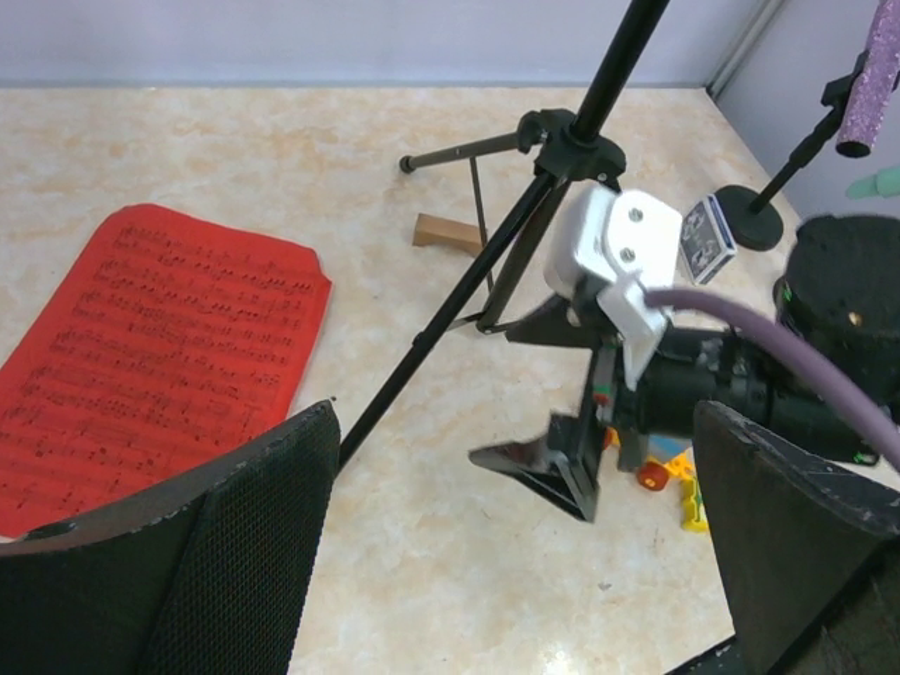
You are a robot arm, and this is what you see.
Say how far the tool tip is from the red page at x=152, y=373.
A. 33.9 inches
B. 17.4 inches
B. 17.4 inches
